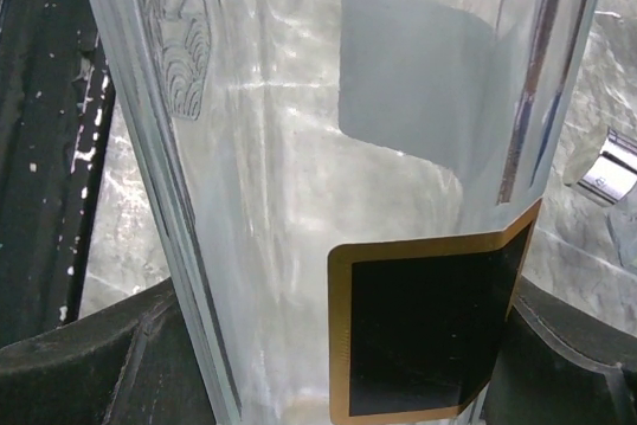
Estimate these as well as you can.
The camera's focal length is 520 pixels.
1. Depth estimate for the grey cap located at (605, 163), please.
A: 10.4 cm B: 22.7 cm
B
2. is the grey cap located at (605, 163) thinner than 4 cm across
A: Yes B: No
A
